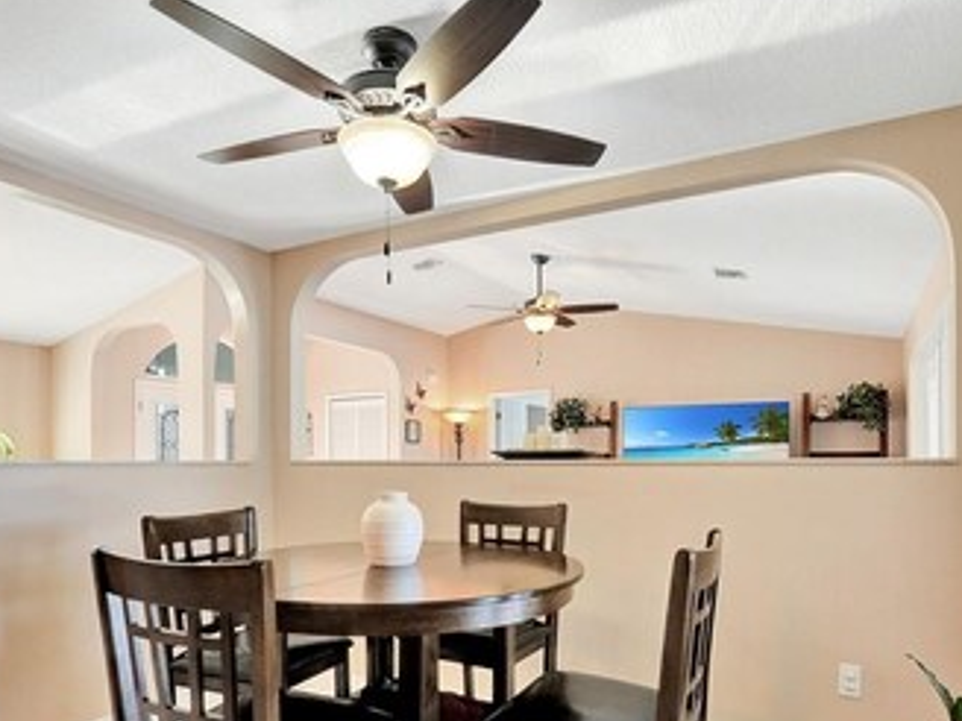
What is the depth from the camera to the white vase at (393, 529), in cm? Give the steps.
Edges: (393, 491), (393, 568)
Real size parallel to the image plane ≈ 22.6 cm
Size in pixels = 568 - 491 = 77 px
Focal length ≈ 700 px
Depth = focal length × real size / size in pixels = 700 × 22.6 / 77 = 205.5 cm
